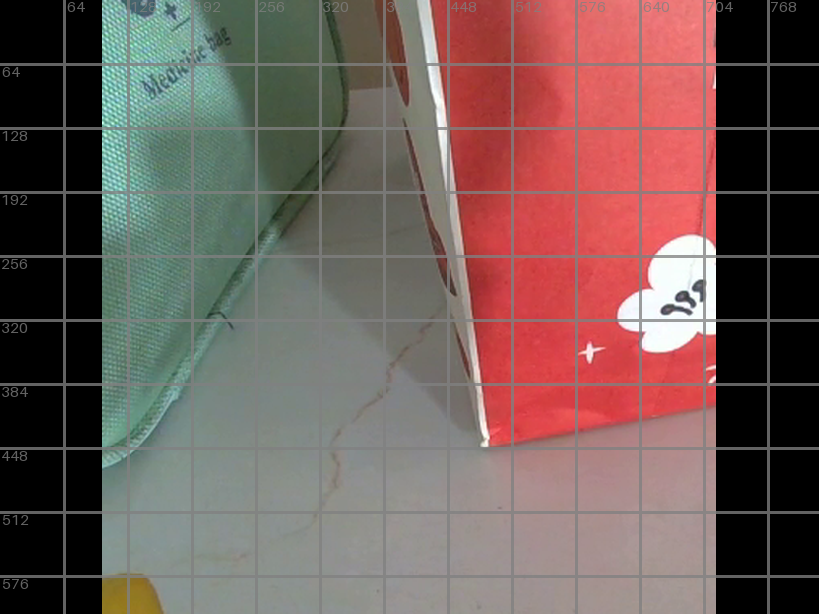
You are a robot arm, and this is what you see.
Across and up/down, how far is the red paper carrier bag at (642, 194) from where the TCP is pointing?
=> Shift it 3.5 cm right and 4.7 cm up.
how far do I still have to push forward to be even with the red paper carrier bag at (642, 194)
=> Estimated 6.8 cm.
